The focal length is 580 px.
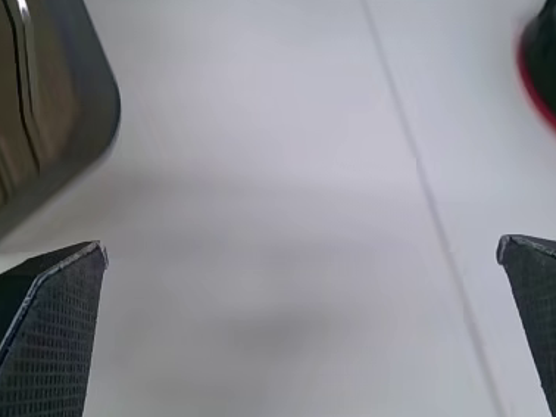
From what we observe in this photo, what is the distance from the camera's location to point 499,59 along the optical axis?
0.422 meters

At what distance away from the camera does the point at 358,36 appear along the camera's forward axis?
0.355 m

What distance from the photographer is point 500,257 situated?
107 mm

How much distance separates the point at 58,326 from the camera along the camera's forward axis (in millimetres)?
76

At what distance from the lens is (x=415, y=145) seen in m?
0.346

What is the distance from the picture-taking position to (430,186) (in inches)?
13.24

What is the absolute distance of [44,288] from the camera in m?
0.071

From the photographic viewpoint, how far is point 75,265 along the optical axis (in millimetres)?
84

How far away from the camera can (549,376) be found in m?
0.091
